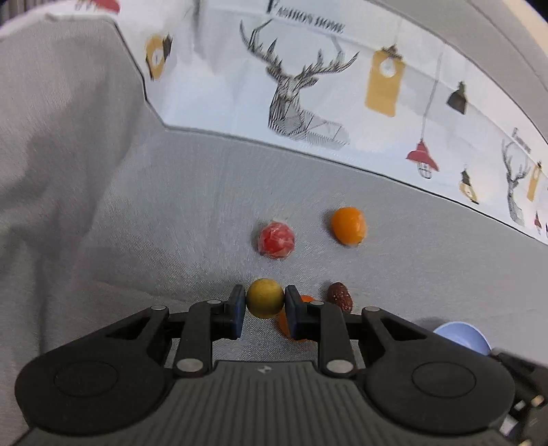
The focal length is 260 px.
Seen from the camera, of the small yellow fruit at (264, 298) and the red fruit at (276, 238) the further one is the red fruit.
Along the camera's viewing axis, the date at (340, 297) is 21.2 centimeters out.
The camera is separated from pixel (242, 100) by 33.4 centimeters.
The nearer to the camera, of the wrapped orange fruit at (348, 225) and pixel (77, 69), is pixel (77, 69).
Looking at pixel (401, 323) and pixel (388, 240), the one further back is pixel (388, 240).
